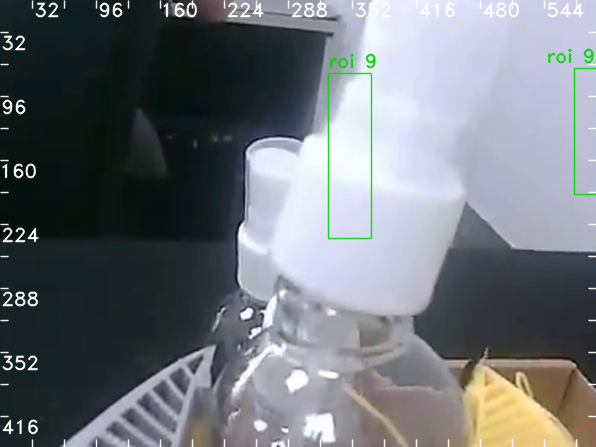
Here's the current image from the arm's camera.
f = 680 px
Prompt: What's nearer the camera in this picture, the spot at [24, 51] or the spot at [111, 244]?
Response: The spot at [111, 244].

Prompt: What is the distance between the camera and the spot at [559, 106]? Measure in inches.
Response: 40 inches.

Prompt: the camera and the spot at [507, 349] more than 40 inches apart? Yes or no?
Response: No.

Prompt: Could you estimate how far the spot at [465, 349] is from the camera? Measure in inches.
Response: 16 inches.

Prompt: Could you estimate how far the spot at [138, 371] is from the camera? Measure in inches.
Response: 13 inches.

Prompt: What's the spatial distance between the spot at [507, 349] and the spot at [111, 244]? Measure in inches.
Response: 10 inches.

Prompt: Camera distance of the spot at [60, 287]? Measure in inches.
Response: 16 inches.

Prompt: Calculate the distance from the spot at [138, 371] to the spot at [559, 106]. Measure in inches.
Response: 34 inches.

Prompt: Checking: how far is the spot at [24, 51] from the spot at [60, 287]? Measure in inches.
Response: 10 inches.

